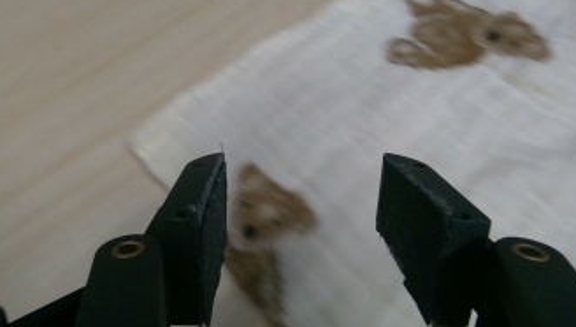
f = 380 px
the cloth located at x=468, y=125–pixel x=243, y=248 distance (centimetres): 11.2
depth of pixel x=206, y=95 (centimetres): 17.2
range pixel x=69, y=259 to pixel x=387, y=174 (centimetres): 11.8
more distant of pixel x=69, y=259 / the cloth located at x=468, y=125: cloth located at x=468, y=125
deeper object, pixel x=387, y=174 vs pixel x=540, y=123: pixel x=540, y=123
